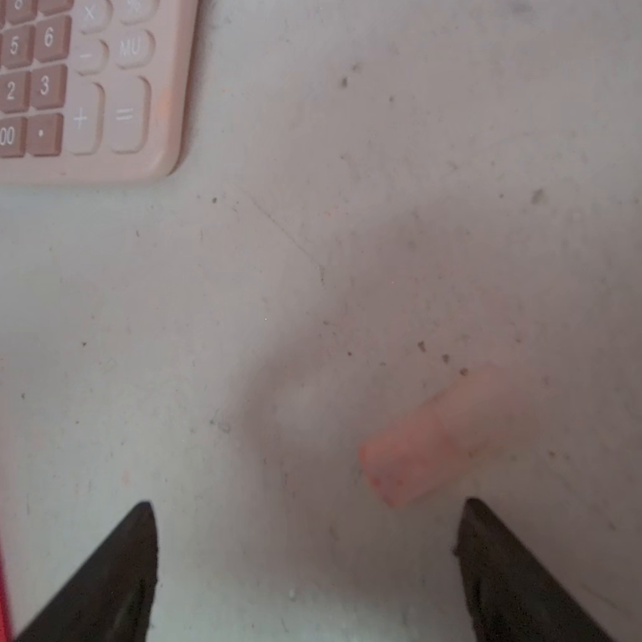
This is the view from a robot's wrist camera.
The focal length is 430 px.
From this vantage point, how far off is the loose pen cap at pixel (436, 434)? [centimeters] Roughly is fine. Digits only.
10
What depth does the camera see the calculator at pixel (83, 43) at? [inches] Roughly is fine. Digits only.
6
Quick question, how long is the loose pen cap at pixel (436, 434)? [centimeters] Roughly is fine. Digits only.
4
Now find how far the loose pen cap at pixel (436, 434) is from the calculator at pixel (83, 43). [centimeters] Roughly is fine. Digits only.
17
